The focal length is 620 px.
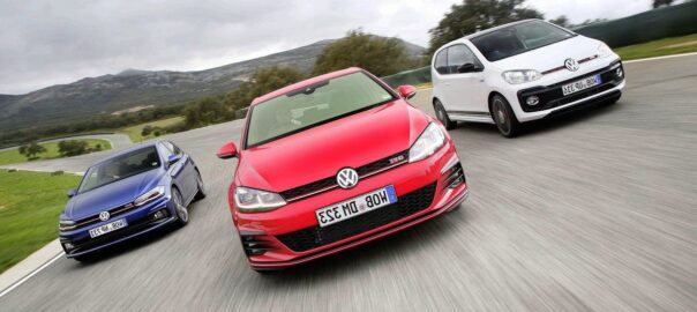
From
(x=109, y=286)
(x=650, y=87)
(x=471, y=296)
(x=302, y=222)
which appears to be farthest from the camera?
(x=650, y=87)

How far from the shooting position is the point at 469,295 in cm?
350

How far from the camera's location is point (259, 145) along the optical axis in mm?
5605

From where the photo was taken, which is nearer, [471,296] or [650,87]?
[471,296]

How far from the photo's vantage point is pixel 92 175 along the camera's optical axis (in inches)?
376

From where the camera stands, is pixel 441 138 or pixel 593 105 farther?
pixel 593 105

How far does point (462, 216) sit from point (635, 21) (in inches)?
623

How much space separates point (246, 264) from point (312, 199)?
154 cm

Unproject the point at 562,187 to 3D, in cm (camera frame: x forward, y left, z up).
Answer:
(553, -191, -28)

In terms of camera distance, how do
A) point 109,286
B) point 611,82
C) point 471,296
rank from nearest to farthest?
1. point 471,296
2. point 109,286
3. point 611,82

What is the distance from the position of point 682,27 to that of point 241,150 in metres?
15.2

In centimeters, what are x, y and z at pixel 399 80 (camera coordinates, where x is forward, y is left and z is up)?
(3192, -265, 390)

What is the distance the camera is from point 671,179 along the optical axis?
4914 mm

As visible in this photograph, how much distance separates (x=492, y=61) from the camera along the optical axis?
29.1 ft

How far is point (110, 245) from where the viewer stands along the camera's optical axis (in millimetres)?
7988

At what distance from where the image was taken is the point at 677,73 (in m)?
10.6

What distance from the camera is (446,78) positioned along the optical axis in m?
10.5

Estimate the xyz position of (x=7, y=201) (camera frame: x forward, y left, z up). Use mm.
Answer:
(26531, 14636, -1956)

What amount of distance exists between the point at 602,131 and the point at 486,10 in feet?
210

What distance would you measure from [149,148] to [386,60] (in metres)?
64.1

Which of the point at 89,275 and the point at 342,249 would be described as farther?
the point at 89,275

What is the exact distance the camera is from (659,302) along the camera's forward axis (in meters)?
2.88

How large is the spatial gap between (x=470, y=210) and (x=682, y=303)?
2.64 meters
